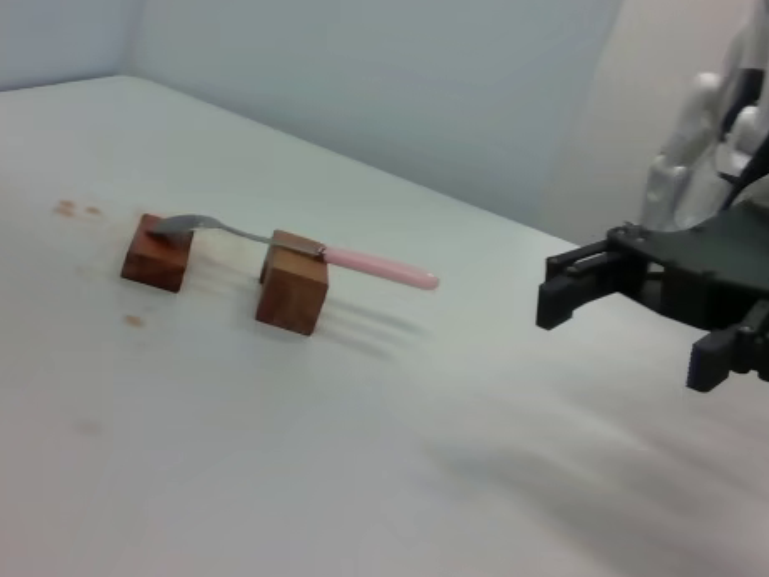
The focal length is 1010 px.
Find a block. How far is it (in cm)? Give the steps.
Position in the image: (157, 260)
Endpoints: (130, 244), (187, 260)
Size in the image = √((187 − 130)² + (260 − 244)²) = 59 px
Real size ≈ 2.9 cm
Depth = focal length × real size ÷ size in the image = 1010 × 2.9 ÷ 59 = 49.6 cm
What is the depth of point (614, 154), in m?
2.156
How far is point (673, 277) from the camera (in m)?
0.379
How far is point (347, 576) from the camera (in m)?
0.332
